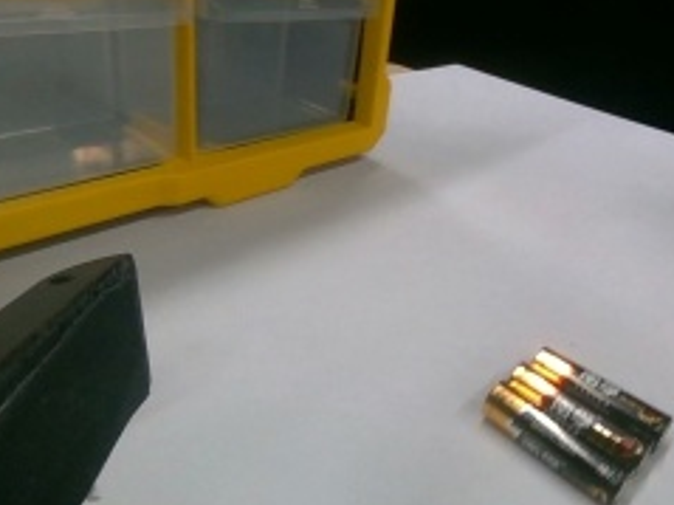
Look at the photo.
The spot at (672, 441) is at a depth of 20.7 cm.
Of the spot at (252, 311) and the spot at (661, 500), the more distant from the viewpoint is the spot at (252, 311).
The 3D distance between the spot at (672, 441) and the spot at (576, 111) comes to 40.9 cm.
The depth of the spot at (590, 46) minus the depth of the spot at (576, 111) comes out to 20.7 cm.
